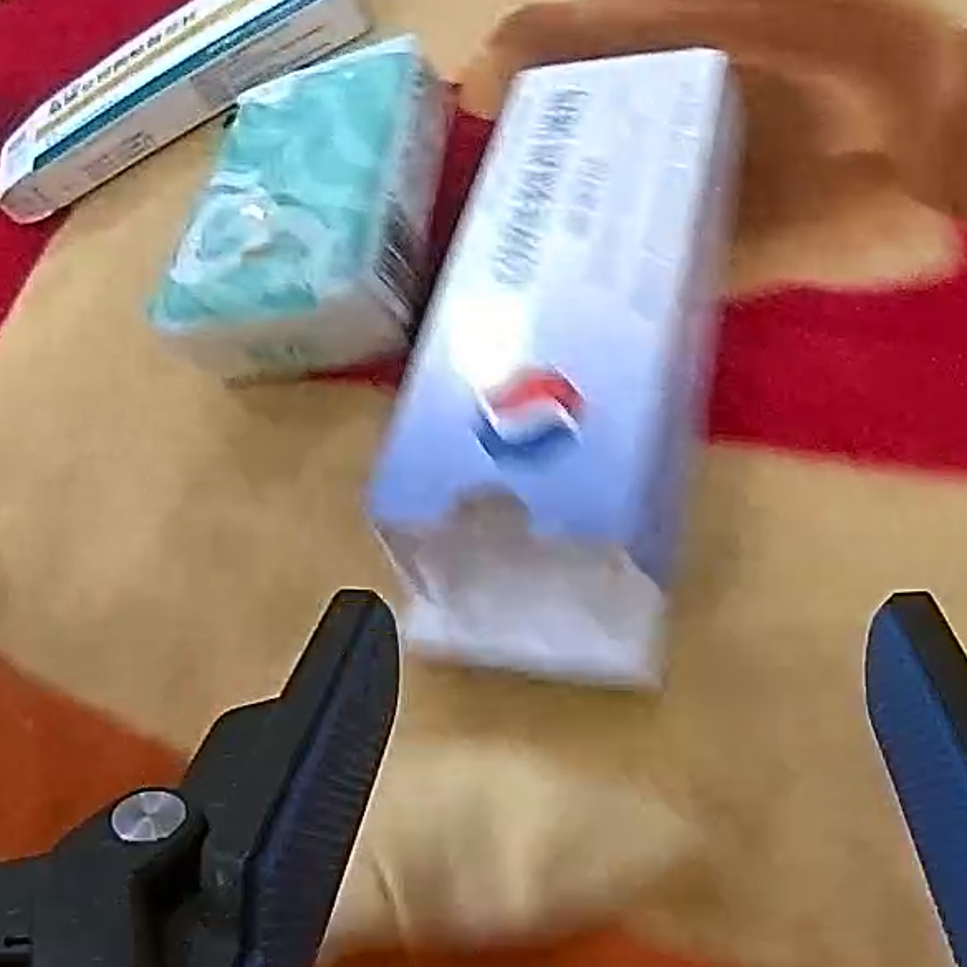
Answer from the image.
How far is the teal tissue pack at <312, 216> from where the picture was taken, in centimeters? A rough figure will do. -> Approximately 19 cm.
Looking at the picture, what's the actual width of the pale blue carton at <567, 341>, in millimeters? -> Approximately 51 mm.
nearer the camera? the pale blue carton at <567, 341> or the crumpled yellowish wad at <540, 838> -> The crumpled yellowish wad.
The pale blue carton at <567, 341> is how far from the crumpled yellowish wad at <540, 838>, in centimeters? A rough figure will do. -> Approximately 8 cm.
